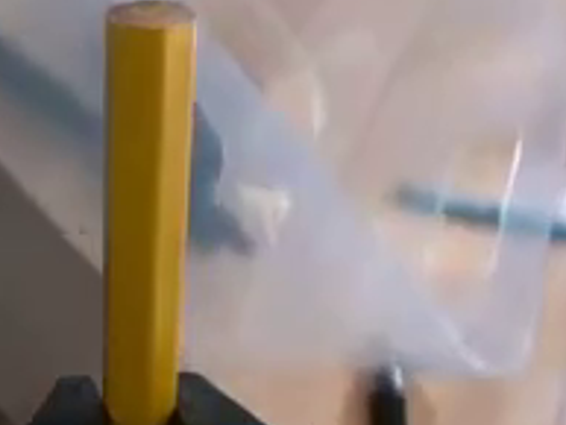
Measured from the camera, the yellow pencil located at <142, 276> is 90mm away.
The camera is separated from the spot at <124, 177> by 87mm.
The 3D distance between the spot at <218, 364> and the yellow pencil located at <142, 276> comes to 196mm.
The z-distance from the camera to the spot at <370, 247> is 360mm.
